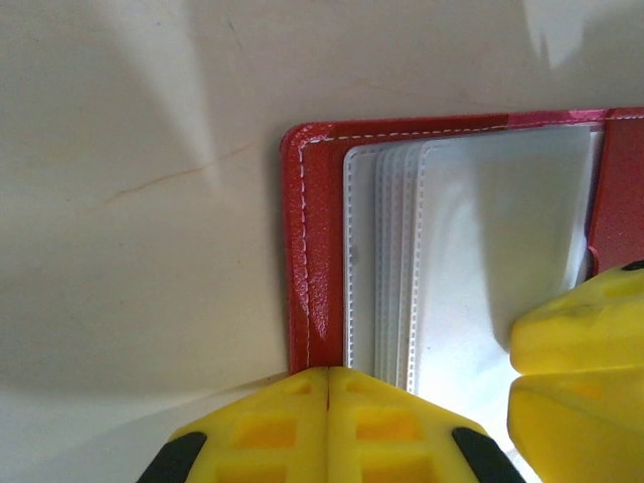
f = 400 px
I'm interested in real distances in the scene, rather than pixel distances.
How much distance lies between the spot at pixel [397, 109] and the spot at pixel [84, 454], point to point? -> 3.7 in
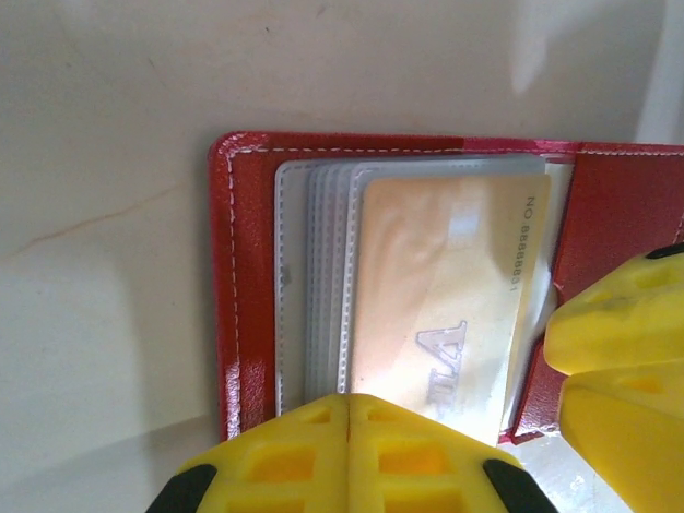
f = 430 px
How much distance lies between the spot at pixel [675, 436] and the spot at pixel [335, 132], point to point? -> 3.2 in
